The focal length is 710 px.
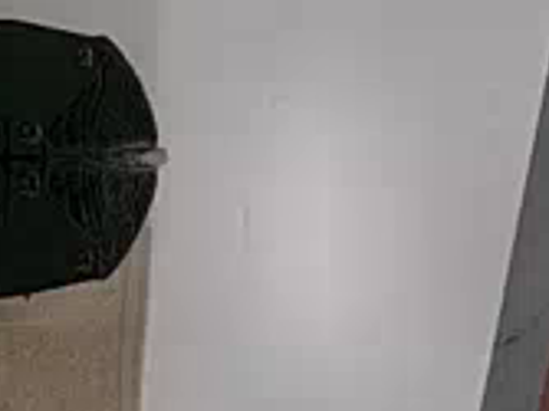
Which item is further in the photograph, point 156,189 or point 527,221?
point 527,221

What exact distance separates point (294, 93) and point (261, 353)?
143 mm

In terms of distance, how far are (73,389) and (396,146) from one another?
0.627ft

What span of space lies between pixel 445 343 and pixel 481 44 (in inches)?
8.35

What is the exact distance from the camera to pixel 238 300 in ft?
1.189

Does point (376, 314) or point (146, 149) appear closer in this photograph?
point (146, 149)

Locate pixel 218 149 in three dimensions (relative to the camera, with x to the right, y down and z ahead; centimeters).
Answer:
(-2.3, -2.5, 31.8)

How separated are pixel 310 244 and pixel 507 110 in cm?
15.0

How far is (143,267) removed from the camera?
320 millimetres

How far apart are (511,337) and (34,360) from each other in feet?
7.265

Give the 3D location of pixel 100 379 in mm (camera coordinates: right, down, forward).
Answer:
(-72, 73, 323)

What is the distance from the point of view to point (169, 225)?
0.320m

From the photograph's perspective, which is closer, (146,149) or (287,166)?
(146,149)

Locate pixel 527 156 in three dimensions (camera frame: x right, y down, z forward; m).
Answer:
(0.165, -0.032, 0.445)

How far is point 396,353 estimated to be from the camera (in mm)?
455

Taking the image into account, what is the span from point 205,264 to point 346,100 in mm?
102

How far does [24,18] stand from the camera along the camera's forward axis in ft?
0.832

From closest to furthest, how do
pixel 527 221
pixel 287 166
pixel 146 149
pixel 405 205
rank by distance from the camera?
pixel 146 149
pixel 287 166
pixel 405 205
pixel 527 221

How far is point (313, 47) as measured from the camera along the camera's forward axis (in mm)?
321

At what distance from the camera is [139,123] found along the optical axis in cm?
27.1

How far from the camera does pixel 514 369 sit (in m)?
2.418

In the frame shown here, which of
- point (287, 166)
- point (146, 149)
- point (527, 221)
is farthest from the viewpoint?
point (527, 221)

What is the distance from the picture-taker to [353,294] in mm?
409
